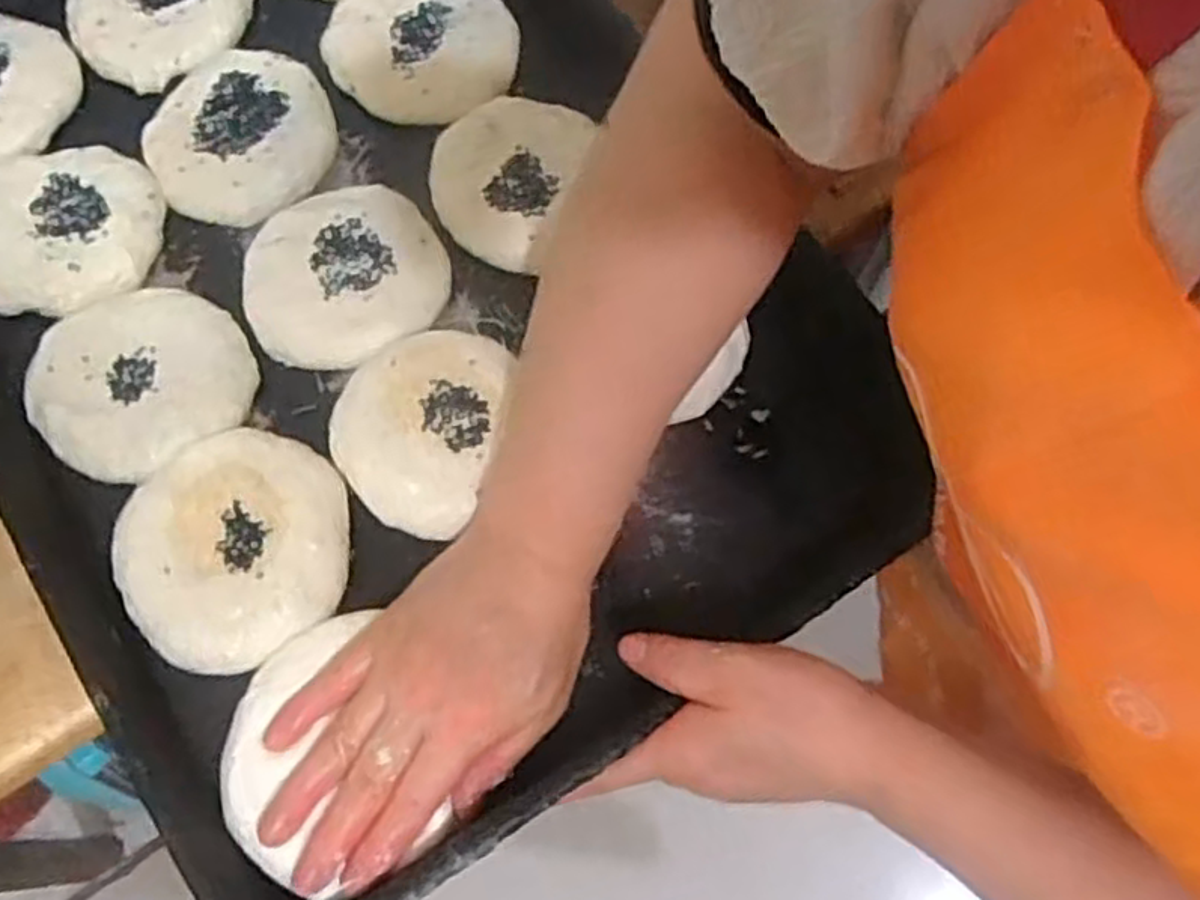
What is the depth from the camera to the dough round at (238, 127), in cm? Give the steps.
Opposite edges: (161, 190), (327, 93)
Real size across the line of sight: about 11.0 cm
Apparent size = sqrt((327 - 161)^2 + (190 - 93)^2) = 192 px
Focal length: about 950 px
Depth = focal length * real size / apparent size = 950 * 11.0 / 192 = 54.4 cm
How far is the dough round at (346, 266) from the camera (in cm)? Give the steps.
Opposite edges: (241, 282), (452, 282)
Real size across the line of sight: about 11.2 cm
Apparent size = 452 - 241 = 211 px
Depth = focal length * real size / apparent size = 950 * 11.2 / 211 = 50.4 cm
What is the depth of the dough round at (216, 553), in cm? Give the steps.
Opposite edges: (230, 429), (230, 676)
Real size across the line of sight: about 11.8 cm
Apparent size = 676 - 429 = 247 px
Depth = focal length * real size / apparent size = 950 * 11.8 / 247 = 45.4 cm
